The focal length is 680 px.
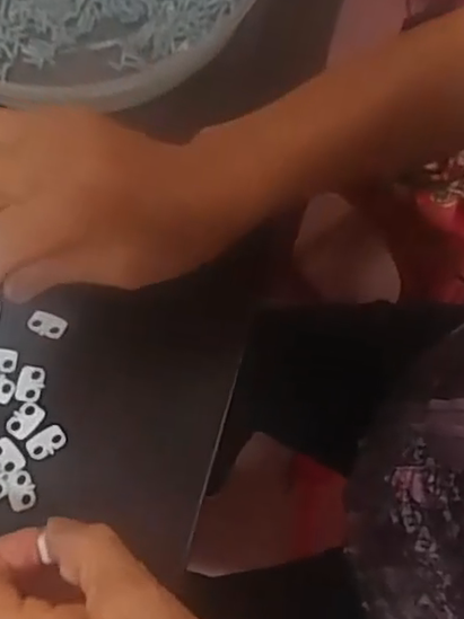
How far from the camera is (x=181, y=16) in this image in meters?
0.439

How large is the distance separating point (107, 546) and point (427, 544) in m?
0.193

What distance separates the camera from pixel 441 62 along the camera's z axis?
35.3cm

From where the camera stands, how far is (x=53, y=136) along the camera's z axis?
0.280m

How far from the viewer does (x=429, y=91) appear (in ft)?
1.156

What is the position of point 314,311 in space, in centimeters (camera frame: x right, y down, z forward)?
(7.7, 0.3, 63.6)

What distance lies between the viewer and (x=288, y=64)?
110.8 centimetres

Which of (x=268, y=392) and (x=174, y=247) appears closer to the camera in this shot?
(x=174, y=247)

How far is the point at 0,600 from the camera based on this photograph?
8.80 inches

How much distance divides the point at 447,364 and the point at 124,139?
24.7 cm

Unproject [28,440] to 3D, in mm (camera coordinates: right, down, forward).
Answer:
(-100, 65, 335)

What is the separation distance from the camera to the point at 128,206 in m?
0.279

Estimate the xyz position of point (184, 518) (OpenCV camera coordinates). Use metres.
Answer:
(-0.040, 0.178, 0.567)

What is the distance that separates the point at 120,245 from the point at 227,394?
35.2cm

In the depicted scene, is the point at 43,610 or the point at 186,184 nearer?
the point at 43,610

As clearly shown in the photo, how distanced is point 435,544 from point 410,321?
30.4 centimetres

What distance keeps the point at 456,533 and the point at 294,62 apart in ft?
2.990

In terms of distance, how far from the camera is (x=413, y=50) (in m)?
0.360

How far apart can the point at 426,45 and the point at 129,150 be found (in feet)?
0.576

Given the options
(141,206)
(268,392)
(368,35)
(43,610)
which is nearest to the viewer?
(43,610)

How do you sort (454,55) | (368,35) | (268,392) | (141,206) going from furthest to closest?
(368,35), (268,392), (454,55), (141,206)

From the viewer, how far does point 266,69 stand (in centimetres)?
110.7

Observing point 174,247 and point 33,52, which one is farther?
point 33,52
